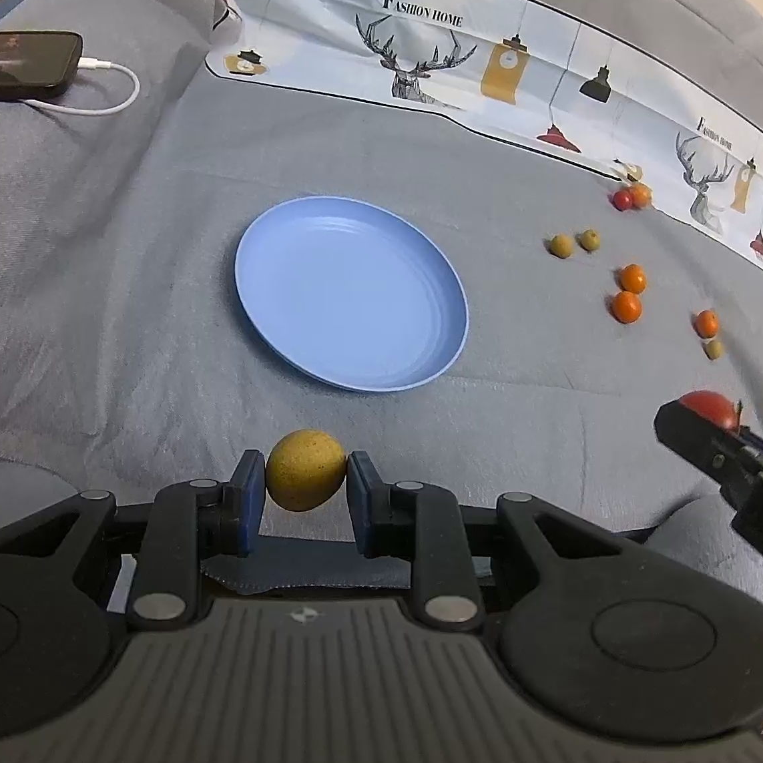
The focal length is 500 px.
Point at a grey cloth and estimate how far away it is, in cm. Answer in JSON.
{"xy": [69, 270], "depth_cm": 29.9}
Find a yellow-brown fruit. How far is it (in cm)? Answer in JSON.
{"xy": [306, 478], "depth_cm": 13.4}
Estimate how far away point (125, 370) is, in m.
0.330
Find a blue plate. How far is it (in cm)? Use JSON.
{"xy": [351, 297], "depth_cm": 40.5}
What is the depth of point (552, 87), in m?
0.647
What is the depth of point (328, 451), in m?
0.139
